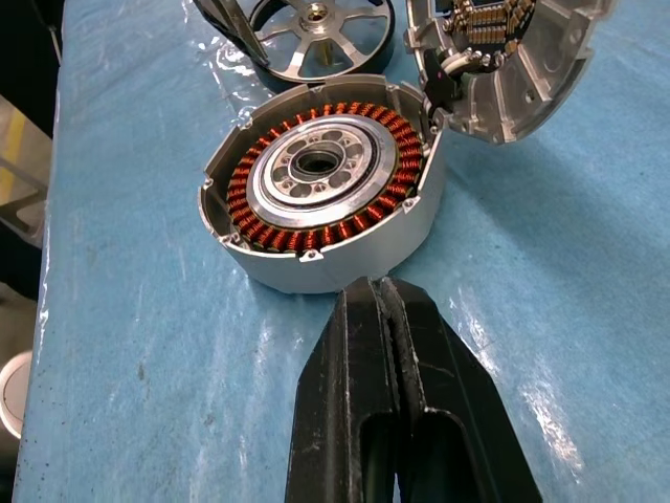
[request] Can you estimate how far the motor housing near x=319, y=188 is from pixel x=599, y=101?
A. 12.1 cm
B. 5.7 cm
[reply] A
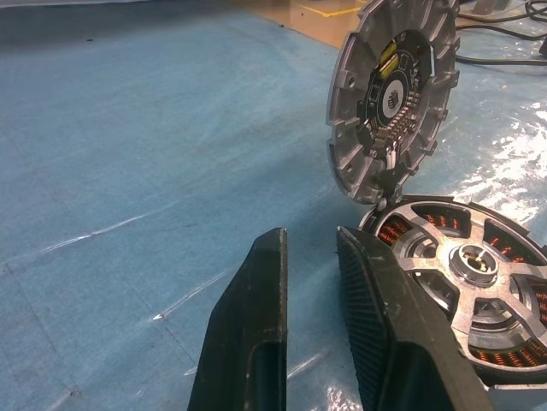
[request] Can you estimate how far the spoked rotor near x=472, y=265 is from pixel x=173, y=259?
A. 13.6 cm
B. 9.6 cm
[reply] A
